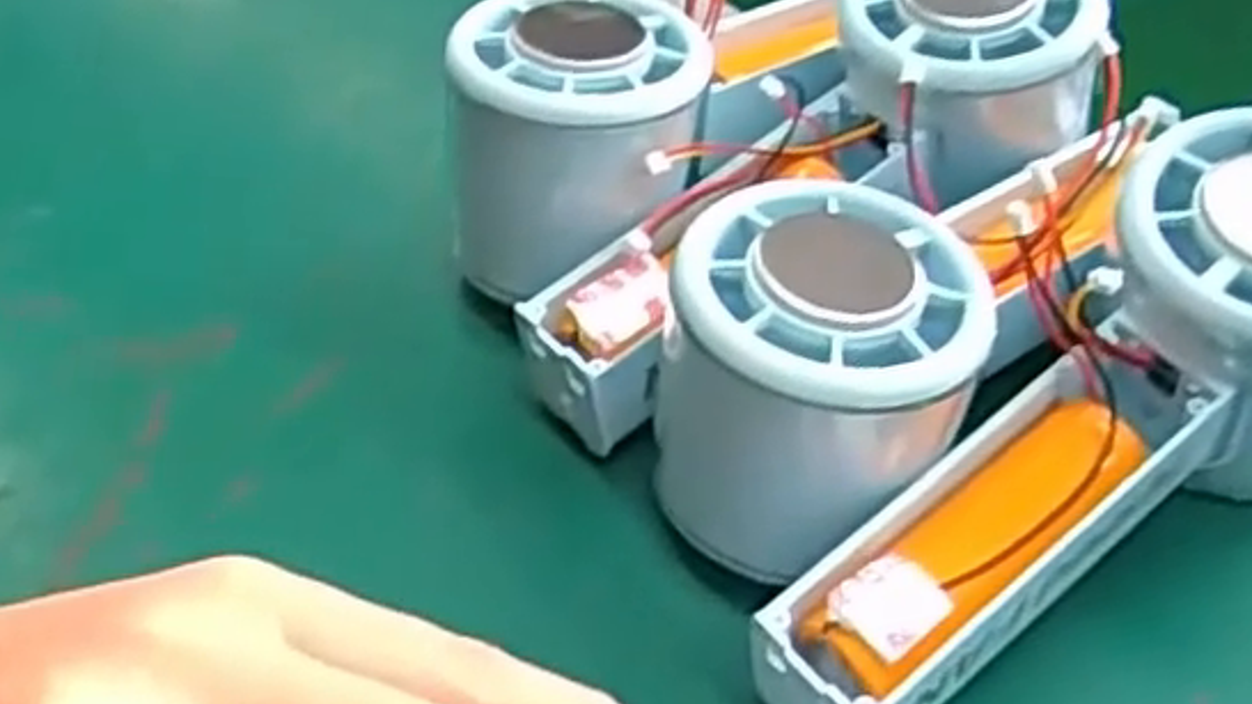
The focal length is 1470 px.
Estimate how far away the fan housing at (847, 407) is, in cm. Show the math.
Edges: (785, 180), (785, 586)
Physical size ~ 7.7 cm
Size in pixels = 586 - 180 = 406 px
Depth = focal length * physical size / size in pixels = 1470 * 7.7 / 406 = 27.9 cm
